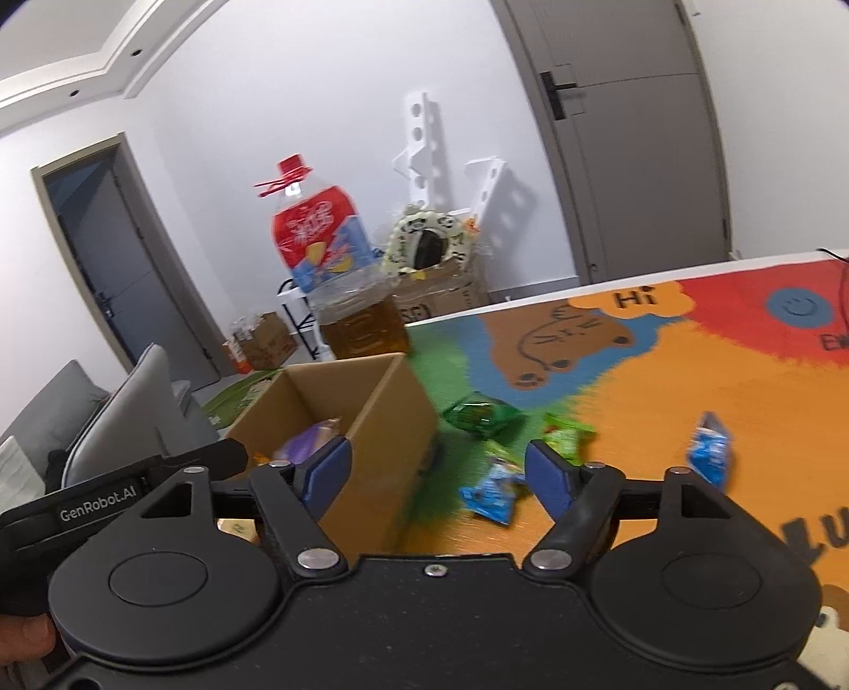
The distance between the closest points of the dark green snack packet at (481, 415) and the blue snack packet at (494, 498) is 1 in.
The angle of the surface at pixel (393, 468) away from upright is 5°.
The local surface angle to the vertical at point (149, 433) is 22°.
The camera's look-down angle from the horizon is 28°.
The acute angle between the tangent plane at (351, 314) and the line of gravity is 0°.
